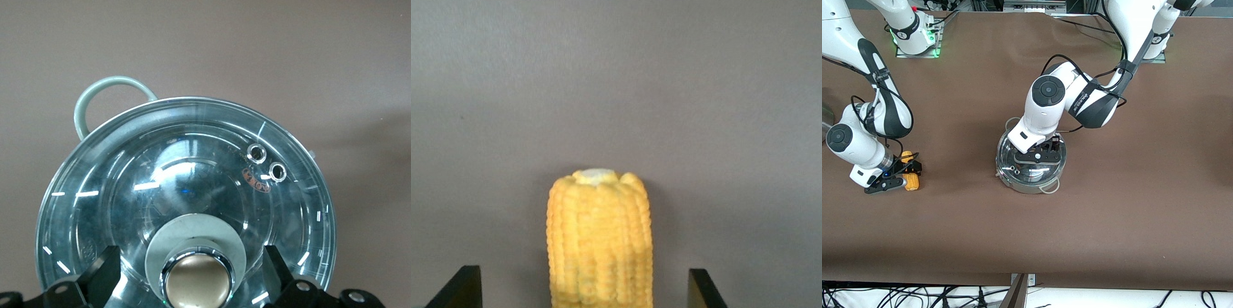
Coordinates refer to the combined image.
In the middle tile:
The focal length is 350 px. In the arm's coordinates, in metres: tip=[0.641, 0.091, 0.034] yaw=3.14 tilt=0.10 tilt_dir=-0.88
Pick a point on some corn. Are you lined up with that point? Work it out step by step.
Corn: at (600, 266)
Going straight down, the gripper lands at: (587, 276)
Gap right in the picture ≈ 0.007 m
Gap up in the picture ≈ 0.008 m
Picture right, in the arm's axes = (cos(yaw), sin(yaw)) = (cos(3.14), sin(3.14)) = (-1.000, 0.002)
Picture up, in the arm's axes = (-sin(yaw), cos(yaw)) = (-0.002, -1.000)
Move = gap right * picture right + gap up * picture up = 0.007 * (-1.000, 0.002) + 0.008 * (-0.002, -1.000) = (-0.007, -0.008) m
Goal = tip + move = (0.641, 0.091) + (-0.007, -0.008) = (0.634, 0.083) m
Distance to move = sqrt((-0.007)^2 + (-0.008)^2) = 0.011 m
Lined up (within 0.02 m)? 0.011 < 0.02, so yes
